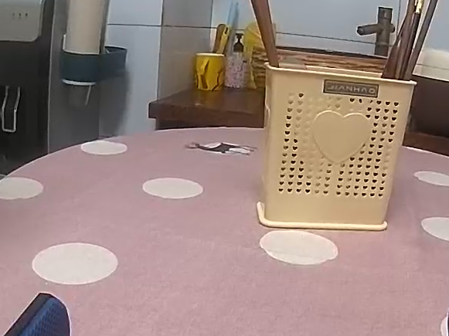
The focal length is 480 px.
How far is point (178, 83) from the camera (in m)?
1.283
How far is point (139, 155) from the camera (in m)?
0.661
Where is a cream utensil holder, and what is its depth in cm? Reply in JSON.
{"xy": [337, 155], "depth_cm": 44.9}
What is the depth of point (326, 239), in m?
0.445
